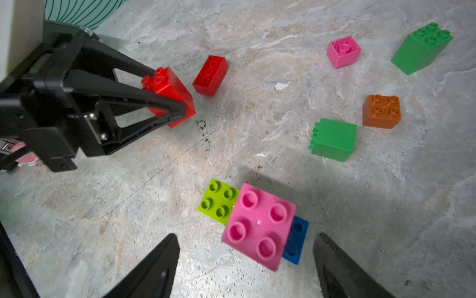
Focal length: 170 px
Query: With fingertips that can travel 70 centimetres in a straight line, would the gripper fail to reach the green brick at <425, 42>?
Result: no
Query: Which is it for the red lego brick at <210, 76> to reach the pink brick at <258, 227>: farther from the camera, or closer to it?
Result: closer
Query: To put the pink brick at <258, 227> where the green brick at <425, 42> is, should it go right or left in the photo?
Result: right
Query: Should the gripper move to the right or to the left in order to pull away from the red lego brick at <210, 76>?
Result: right
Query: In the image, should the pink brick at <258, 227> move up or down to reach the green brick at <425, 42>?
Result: up
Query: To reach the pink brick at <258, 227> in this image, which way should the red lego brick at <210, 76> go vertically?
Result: down
